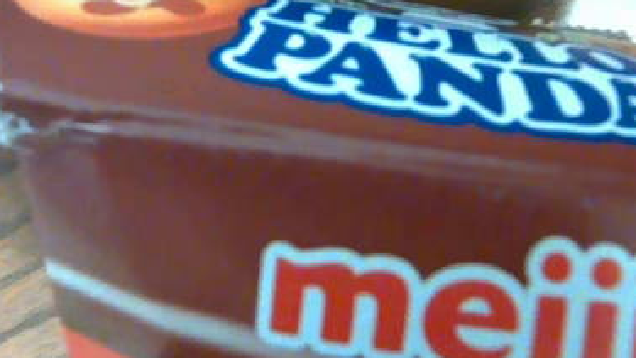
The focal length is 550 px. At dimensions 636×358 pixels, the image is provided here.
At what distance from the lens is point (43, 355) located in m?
0.114

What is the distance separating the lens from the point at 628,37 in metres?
0.077

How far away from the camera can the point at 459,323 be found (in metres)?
0.040

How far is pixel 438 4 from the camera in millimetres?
76

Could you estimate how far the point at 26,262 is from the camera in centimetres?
10.2

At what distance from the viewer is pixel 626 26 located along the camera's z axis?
7.7 centimetres
